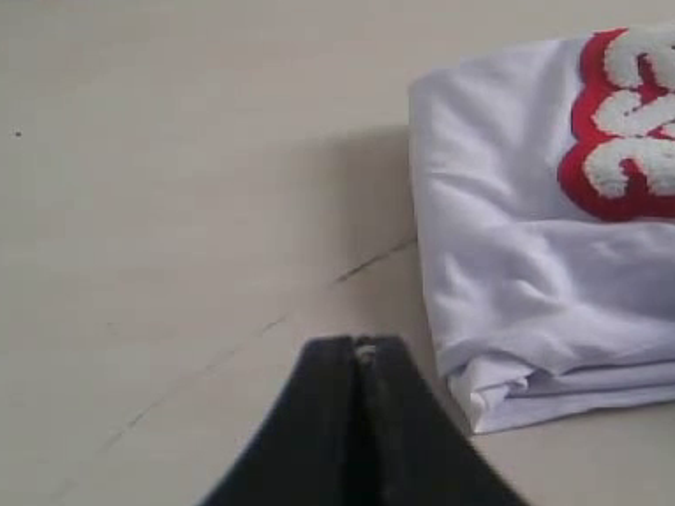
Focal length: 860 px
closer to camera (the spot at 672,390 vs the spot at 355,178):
spot at 672,390
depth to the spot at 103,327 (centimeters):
38.5
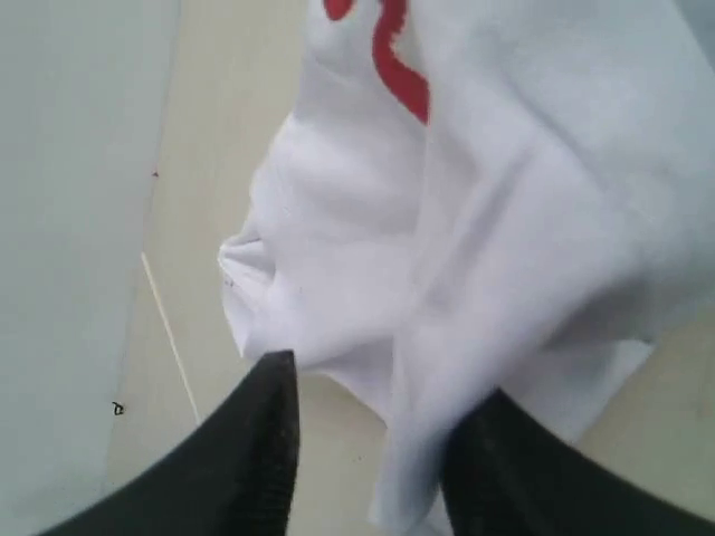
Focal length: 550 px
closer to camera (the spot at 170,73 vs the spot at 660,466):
spot at 660,466
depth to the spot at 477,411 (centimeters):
8.8
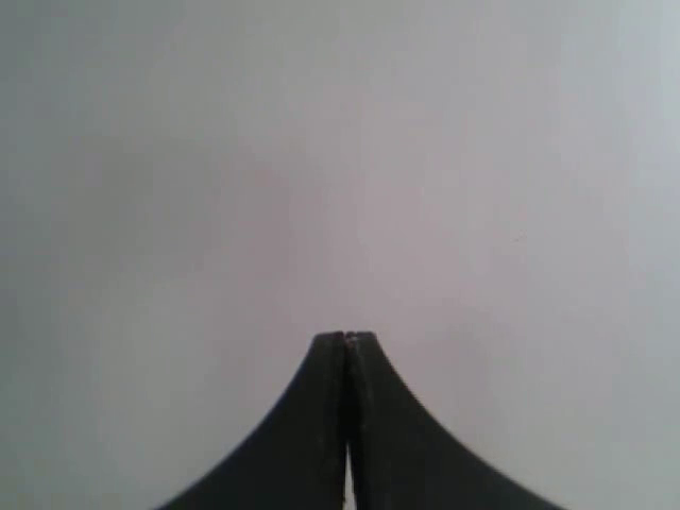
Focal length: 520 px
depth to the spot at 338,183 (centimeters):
69.4
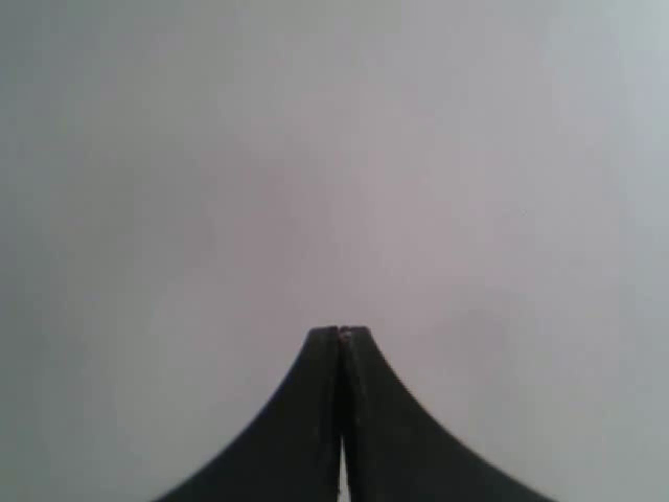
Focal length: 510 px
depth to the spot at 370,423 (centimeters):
7.7
